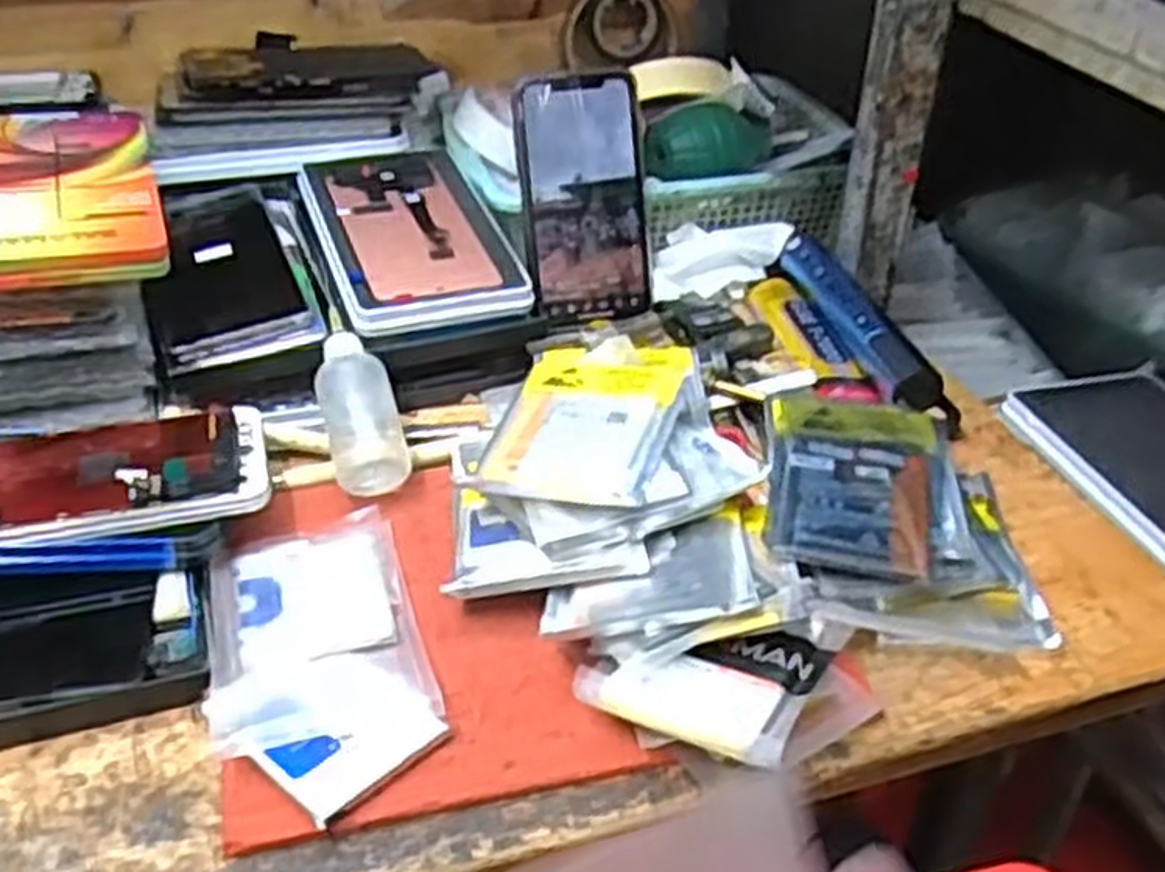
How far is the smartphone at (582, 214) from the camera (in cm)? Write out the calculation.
Edge pixels: (570, 74), (596, 319)
Physical size parallel to the image plane ≈ 14.8 cm
Apparent size = √((596 − 570)² + (319 − 74)²) = 246 px
Focal length ≈ 1140 px
Distance from the camera = focal length × physical size / apparent size = 1140 × 14.8 / 246 = 68.6 cm
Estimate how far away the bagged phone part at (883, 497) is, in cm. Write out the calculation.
Edge pixels: (768, 486), (959, 486)
Physical size parallel to the image plane ≈ 9.0 cm
Apparent size = 959 − 768 = 191 px
Distance from the camera = focal length × physical size / apparent size = 1140 × 9.0 / 191 = 53.7 cm
